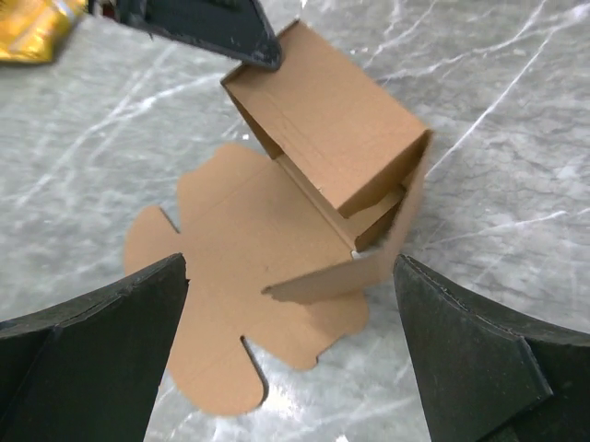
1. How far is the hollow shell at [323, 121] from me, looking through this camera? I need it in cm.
approx. 19.2 centimetres
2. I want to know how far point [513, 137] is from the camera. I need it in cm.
approx. 26.2 centimetres
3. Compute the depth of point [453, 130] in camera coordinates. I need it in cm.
approx. 27.5 centimetres
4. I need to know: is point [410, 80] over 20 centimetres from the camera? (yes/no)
yes
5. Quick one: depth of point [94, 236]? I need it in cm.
approx. 32.5 centimetres
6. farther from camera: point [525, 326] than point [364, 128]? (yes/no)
no
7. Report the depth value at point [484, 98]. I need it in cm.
approx. 27.7 centimetres
